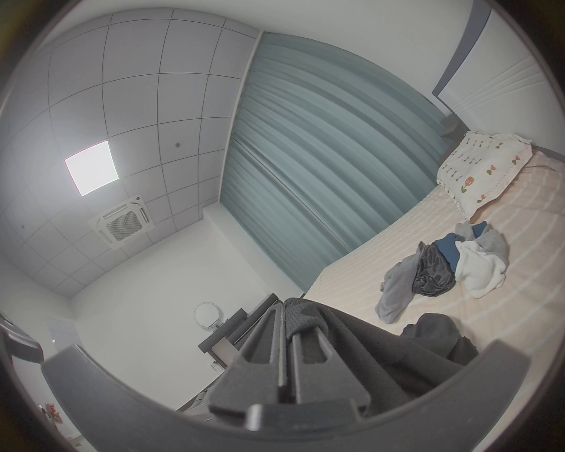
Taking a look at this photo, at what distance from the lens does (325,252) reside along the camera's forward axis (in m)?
2.125

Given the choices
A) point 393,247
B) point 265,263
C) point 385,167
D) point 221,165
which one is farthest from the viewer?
point 265,263

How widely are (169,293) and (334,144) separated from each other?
360.4 cm

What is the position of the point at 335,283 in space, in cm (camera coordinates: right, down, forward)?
(43.6, 46.9, 116.9)

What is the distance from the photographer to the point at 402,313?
394 millimetres

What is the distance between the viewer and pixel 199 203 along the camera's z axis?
10.020 ft

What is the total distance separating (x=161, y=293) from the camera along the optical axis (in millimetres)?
2323

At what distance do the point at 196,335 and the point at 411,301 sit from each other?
3212mm

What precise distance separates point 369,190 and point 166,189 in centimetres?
288.6

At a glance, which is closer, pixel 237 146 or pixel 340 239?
pixel 340 239

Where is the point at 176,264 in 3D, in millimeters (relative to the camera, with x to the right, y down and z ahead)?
(-2190, 784, 2730)

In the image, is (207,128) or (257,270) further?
(257,270)

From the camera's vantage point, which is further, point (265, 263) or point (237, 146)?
point (265, 263)

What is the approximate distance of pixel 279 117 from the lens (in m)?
1.619

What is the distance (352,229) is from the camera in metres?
1.693

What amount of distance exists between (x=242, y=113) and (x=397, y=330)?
2.744m

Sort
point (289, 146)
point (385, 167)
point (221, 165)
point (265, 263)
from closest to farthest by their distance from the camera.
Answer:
point (385, 167) < point (289, 146) < point (221, 165) < point (265, 263)

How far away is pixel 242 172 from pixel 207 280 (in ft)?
7.270

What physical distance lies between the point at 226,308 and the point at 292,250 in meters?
1.726

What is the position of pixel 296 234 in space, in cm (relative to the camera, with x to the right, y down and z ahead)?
(22.6, 11.9, 232.7)

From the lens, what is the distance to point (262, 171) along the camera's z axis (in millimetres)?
2202

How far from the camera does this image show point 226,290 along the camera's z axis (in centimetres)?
283.4

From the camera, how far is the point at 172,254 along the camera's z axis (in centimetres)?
278.9
